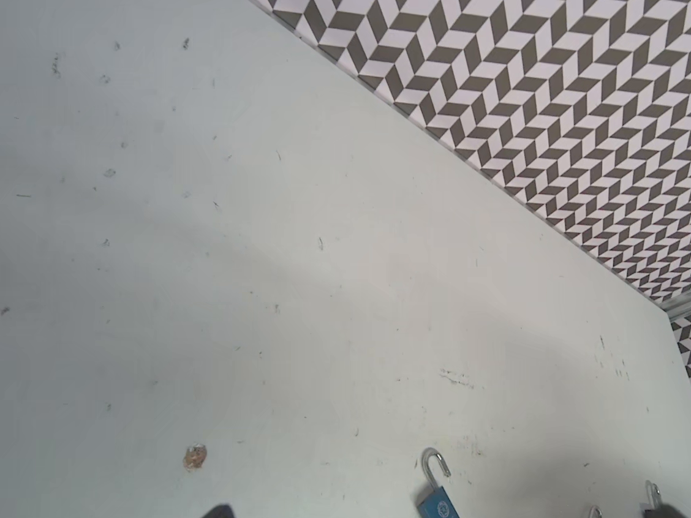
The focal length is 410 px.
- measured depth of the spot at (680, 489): 17.5 inches
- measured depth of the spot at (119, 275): 10.2 inches
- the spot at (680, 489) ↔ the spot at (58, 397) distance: 25.7 inches
